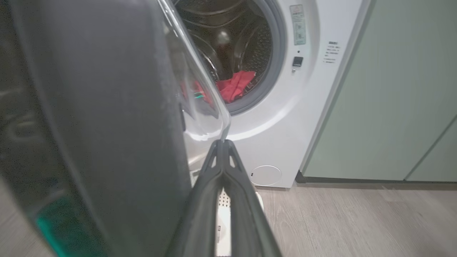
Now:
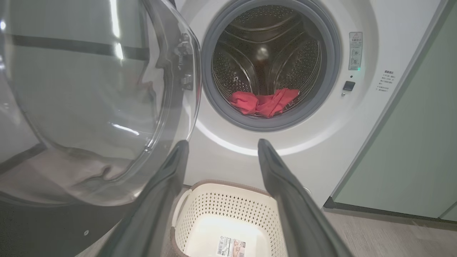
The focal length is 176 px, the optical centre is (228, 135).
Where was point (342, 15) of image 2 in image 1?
out of view
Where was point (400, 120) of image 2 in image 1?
[352, 90]
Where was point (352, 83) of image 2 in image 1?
[301, 58]
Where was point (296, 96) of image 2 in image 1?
[252, 78]
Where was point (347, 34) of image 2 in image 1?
[287, 8]
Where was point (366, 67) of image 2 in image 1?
[311, 40]
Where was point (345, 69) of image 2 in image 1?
[291, 45]
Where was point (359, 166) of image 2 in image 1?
[321, 139]
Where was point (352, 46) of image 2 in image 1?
[294, 20]
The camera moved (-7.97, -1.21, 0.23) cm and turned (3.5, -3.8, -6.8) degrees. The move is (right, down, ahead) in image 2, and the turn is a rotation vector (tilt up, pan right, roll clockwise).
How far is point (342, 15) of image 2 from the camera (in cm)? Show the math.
Match in image 1: out of view, so can't triangulate
Estimated depth ~ 36.9 cm
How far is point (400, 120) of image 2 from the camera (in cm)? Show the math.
Match in image 1: (352, 90)
Lens distortion: too large to triangulate
Estimated depth ~ 45.8 cm
